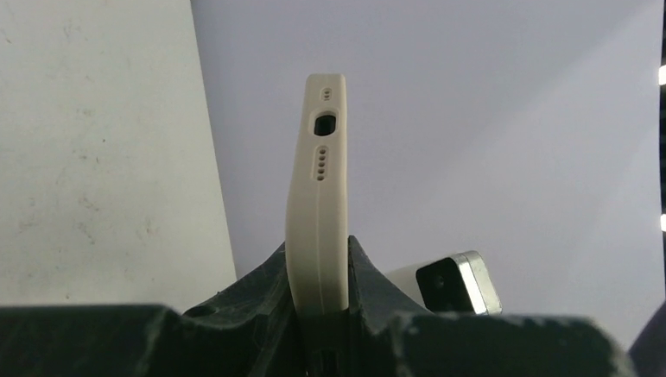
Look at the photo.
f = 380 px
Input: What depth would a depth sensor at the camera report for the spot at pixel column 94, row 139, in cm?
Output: ~43.7 cm
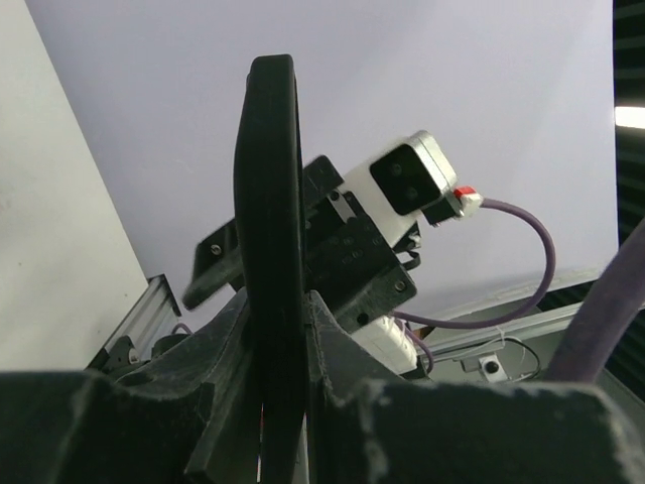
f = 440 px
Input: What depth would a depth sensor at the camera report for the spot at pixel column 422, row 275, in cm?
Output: ~90.2 cm
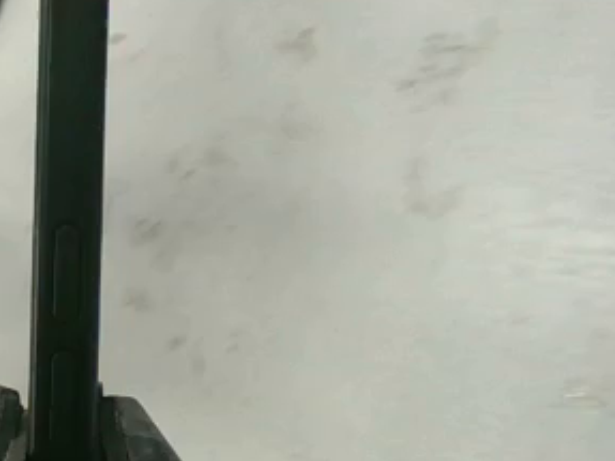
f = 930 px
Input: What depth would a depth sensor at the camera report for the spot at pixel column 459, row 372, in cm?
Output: ~32.8 cm
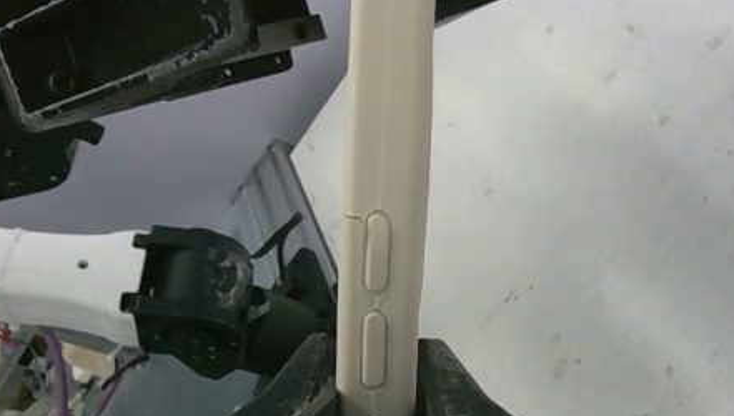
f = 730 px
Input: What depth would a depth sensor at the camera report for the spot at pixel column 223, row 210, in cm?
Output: ~82.2 cm
